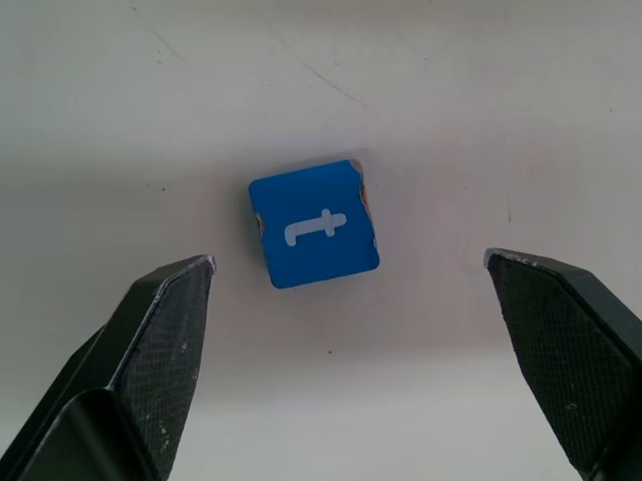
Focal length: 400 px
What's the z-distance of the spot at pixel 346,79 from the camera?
11.0 cm
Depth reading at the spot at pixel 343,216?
10.9 cm
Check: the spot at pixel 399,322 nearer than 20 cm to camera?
yep
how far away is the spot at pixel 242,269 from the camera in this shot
11.1 cm
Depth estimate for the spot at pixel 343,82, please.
11.0 cm
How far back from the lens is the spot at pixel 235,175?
11.1 cm
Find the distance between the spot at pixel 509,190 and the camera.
11.5 cm
